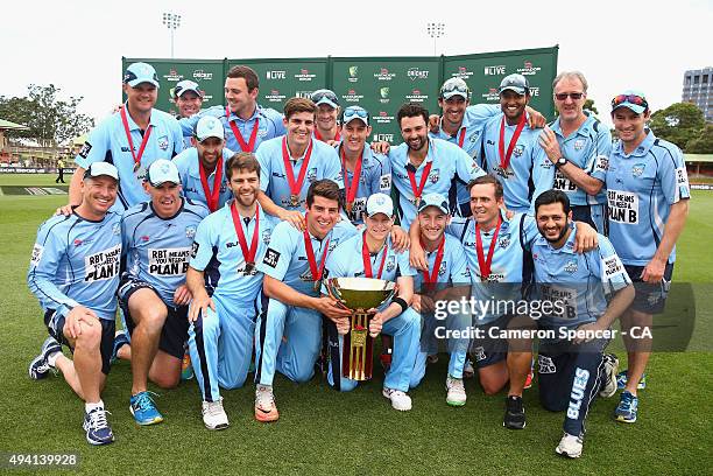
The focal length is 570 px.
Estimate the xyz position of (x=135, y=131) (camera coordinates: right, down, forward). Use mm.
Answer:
(-1812, -875, 4715)

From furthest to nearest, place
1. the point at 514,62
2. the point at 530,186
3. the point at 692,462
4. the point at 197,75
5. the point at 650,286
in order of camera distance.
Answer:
the point at 197,75
the point at 514,62
the point at 530,186
the point at 650,286
the point at 692,462

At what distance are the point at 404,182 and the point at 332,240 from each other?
1.06 m

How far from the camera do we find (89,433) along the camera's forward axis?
3377 mm

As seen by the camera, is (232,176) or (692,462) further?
(232,176)

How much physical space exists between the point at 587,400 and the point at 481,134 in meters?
2.66

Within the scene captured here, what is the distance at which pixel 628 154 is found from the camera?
13.3ft

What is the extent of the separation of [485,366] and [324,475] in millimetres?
1753

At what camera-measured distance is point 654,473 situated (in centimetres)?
318

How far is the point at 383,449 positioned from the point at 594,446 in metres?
1.29

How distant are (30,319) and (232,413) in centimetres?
312

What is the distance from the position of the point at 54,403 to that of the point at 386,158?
10.4 feet

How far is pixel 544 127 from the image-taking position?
183 inches

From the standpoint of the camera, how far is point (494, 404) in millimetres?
4125

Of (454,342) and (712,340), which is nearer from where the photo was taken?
(454,342)

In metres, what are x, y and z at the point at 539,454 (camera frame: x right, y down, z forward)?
(1.08, 1.27, 3.38)

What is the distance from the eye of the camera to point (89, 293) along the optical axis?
3.82 m

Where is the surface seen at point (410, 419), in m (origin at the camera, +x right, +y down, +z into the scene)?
(0.36, 1.21, 3.84)

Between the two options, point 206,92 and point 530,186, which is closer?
point 530,186

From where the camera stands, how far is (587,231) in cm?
377

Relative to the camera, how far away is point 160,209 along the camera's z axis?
417 centimetres

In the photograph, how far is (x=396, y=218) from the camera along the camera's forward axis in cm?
750

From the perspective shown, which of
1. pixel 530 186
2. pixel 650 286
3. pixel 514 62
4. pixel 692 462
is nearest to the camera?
pixel 692 462
